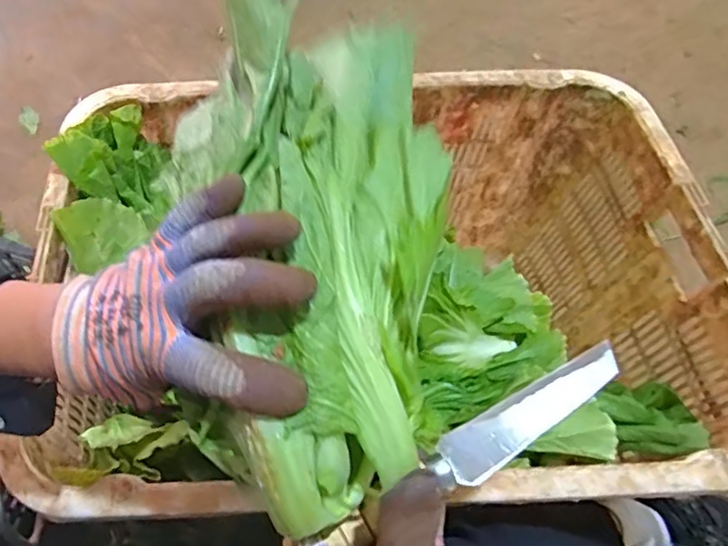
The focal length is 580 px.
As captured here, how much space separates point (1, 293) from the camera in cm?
29.2

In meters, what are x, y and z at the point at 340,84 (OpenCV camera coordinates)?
(-0.016, -0.118, 0.358)

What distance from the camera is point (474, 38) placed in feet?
4.531

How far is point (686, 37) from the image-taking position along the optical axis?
1.430 m

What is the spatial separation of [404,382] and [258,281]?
0.089 metres

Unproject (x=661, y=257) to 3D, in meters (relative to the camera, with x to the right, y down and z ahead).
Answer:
(0.316, -0.019, 0.699)

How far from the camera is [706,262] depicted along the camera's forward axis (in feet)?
2.101

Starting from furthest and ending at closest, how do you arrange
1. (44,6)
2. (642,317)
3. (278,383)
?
(44,6) → (642,317) → (278,383)

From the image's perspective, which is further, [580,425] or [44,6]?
[44,6]

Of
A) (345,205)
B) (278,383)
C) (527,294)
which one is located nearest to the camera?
(278,383)

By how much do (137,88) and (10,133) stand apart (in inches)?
22.92

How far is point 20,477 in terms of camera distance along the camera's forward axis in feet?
1.369

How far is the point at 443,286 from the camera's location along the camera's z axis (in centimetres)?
68.8

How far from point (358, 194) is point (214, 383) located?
137 millimetres

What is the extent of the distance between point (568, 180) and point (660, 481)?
45.4 cm

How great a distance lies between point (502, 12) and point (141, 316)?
138.7 centimetres

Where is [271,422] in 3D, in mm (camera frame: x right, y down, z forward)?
(-42, 66, 256)

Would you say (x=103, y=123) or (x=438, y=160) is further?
(x=103, y=123)

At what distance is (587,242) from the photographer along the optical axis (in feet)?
2.732

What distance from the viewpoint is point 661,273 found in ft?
2.277

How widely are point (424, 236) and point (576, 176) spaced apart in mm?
589

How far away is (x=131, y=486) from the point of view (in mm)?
434

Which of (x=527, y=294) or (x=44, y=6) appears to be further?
(x=44, y=6)
